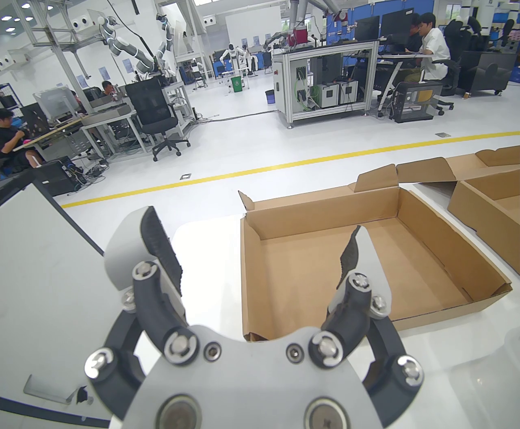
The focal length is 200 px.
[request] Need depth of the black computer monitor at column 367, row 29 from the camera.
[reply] Estimated at 256.6 cm.
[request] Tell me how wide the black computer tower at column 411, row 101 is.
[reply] It's about 58.0 cm across.
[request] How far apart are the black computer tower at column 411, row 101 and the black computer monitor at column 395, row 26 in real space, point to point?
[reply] My estimate is 94.4 cm.
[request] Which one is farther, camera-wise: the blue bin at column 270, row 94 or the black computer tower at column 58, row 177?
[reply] The blue bin, it's more distant.
